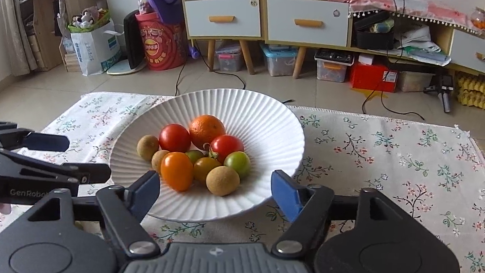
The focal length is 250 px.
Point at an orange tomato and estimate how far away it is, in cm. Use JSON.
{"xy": [177, 169], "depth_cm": 22.5}
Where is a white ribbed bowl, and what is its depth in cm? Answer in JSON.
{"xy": [267, 117], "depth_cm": 29.4}
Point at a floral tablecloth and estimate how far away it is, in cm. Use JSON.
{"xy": [401, 164], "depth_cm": 24.1}
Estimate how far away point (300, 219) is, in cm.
6.9
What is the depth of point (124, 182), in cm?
22.8
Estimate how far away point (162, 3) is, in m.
1.190
